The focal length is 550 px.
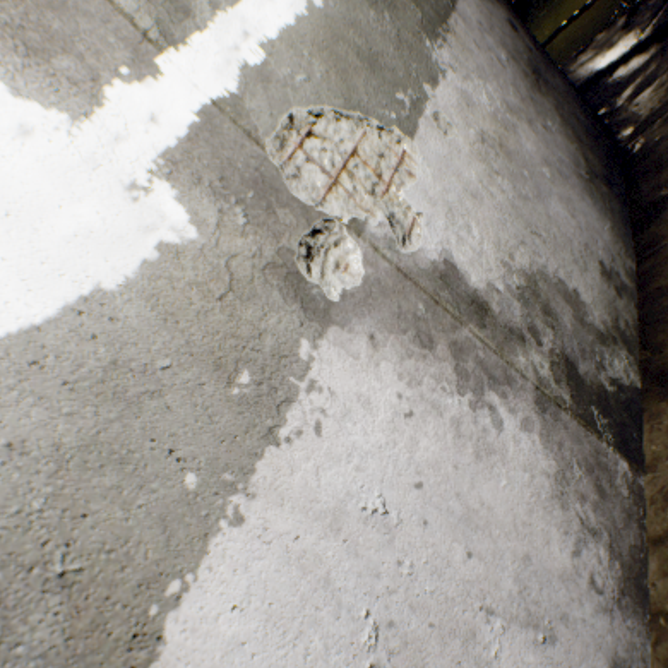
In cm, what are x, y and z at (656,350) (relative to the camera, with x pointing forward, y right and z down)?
(209, 131, 7)

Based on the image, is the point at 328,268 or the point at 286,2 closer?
the point at 328,268

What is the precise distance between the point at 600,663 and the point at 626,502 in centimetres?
56

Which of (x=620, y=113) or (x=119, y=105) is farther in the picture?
(x=620, y=113)

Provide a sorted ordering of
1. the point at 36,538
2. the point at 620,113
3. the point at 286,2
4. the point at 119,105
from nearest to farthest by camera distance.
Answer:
the point at 36,538 → the point at 119,105 → the point at 286,2 → the point at 620,113

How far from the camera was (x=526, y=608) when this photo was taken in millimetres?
1199

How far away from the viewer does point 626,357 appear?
208cm

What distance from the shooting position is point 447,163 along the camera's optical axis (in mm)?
1909

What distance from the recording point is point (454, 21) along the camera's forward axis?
2.53 meters

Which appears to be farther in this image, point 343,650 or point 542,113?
point 542,113

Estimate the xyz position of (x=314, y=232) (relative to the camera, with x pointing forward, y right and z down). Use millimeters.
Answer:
(1371, -38, -235)

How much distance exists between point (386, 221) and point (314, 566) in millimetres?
957

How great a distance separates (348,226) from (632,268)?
5.73 ft

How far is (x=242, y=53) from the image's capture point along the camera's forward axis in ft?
4.90

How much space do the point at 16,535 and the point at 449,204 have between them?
4.85 ft

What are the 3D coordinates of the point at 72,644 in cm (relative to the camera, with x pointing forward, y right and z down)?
(73, -35, 42)

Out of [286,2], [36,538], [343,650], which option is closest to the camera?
[36,538]

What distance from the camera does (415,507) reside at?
1159 mm

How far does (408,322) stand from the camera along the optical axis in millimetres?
1425

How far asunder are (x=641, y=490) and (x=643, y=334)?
2.54 feet

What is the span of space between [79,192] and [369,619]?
3.03 ft

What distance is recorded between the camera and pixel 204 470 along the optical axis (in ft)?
3.10

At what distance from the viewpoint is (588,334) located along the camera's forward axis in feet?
6.48
